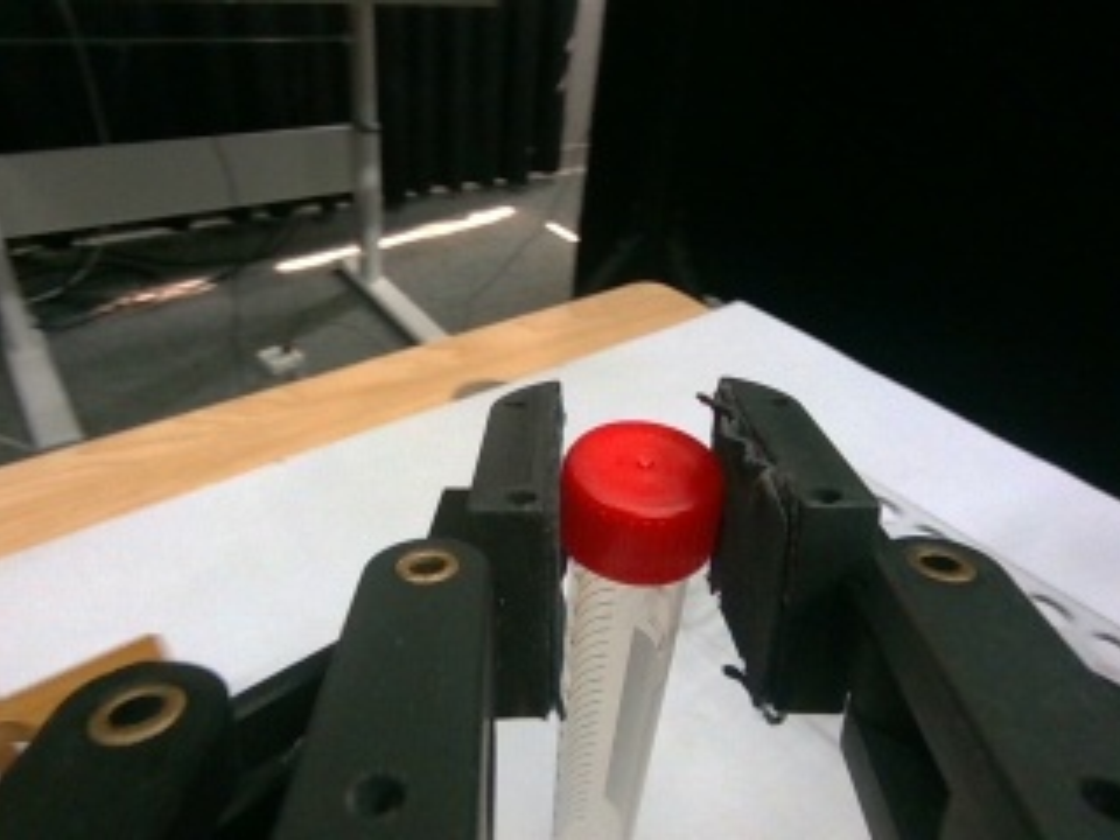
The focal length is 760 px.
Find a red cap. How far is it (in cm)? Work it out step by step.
Position in the image: (642, 474)
Edge pixels: (640, 421), (640, 582)
Span in pixels = 582 − 421 = 161 px
Physical span ≈ 2.0 cm
Distance = focal length × physical span ÷ span in pixels = 760 × 2.0 ÷ 161 = 9.4 cm
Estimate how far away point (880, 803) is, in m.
0.066
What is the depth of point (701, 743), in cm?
30.4
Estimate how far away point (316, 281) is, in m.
1.889
